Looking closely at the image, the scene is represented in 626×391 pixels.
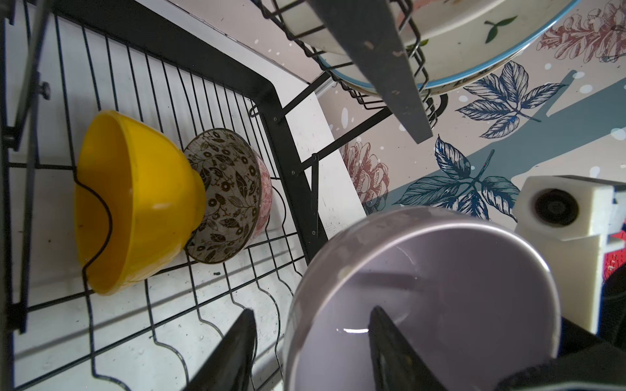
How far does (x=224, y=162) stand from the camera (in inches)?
9.58

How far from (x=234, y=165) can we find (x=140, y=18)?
172 mm

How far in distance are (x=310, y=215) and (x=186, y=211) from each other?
0.208 meters

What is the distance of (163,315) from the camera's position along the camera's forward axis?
195 millimetres

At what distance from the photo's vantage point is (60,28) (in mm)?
213

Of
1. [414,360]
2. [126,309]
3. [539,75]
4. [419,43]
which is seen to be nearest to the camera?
[414,360]

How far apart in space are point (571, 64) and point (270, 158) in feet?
2.178

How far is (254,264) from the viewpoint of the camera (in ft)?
0.960

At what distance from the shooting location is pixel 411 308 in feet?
0.419

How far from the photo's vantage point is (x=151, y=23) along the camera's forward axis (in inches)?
9.44

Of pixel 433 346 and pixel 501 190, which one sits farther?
pixel 501 190

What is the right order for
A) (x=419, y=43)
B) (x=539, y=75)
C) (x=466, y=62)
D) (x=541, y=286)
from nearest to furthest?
(x=541, y=286), (x=419, y=43), (x=466, y=62), (x=539, y=75)

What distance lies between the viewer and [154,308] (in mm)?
191

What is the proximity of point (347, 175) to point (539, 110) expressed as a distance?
1.528ft

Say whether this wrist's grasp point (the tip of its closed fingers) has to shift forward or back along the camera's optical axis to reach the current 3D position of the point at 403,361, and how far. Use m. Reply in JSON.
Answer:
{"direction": "back", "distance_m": 0.030}

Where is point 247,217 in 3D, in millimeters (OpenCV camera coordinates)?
(-69, 27, 238)

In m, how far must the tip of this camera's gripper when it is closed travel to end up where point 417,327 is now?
0.075

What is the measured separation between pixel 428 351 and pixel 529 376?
45 mm

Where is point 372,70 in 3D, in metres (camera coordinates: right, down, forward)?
(0.026, -0.048, 0.094)

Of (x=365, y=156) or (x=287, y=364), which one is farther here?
(x=365, y=156)

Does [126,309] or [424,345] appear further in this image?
[126,309]

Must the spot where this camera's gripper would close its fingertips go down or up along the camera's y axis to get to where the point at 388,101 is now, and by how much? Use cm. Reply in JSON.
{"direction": "up", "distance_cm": 9.9}

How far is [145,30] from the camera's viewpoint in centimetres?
24.2

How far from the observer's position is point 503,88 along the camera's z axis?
20.89 inches

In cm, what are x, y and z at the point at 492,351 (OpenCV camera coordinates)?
(8.9, 7.4, 10.8)

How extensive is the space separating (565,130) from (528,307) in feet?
2.061

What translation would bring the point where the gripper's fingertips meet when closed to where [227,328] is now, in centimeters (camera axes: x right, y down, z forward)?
(-8.9, 8.6, 14.1)
